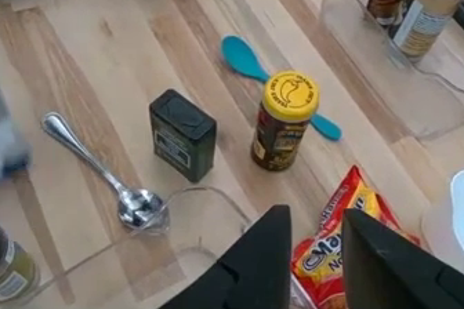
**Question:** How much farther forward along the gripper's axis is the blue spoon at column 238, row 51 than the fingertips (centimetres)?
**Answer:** 44.2

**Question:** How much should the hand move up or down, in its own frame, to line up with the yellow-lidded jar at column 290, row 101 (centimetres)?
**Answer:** down: 4.0

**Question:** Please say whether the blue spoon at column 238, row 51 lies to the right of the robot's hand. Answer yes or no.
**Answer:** No

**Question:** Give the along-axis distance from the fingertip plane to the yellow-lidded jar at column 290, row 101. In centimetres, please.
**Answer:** 27.9

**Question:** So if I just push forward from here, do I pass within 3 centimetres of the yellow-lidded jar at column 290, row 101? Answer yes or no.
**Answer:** No

